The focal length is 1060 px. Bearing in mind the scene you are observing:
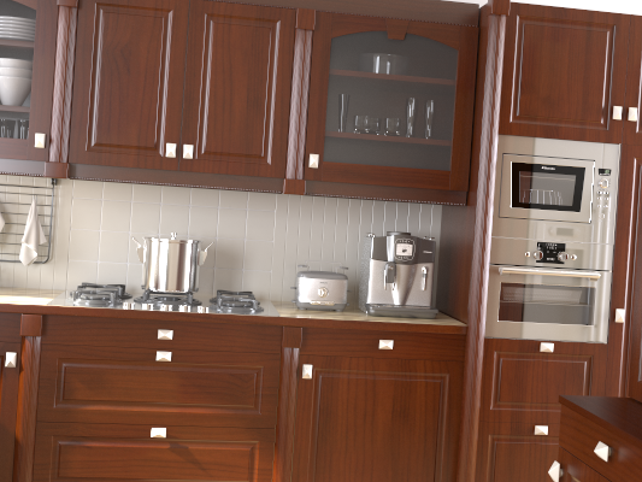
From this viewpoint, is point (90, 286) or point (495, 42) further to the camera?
point (90, 286)

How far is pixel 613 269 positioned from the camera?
4006 mm

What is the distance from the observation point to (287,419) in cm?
386

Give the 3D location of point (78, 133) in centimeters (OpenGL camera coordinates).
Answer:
(-87, 39, -388)

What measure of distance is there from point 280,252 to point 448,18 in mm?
1185

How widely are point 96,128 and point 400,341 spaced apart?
1.35 metres

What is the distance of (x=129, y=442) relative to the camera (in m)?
3.84

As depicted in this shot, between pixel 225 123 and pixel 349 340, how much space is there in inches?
36.1

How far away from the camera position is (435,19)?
4026mm

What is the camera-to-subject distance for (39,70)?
3.86m

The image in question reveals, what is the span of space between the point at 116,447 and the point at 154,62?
1.38m

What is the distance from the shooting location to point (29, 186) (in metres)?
4.32

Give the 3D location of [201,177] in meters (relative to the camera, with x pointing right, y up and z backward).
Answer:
(-0.44, 0.23, -3.95)

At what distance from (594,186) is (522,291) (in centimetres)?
49

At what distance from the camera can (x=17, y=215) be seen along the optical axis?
432 centimetres

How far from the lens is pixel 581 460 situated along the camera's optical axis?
7.98ft

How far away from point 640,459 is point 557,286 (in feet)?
6.29

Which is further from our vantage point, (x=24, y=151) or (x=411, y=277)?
(x=411, y=277)

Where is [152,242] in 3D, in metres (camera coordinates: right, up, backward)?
(-0.63, -0.01, -4.03)

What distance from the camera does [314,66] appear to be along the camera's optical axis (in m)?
3.96
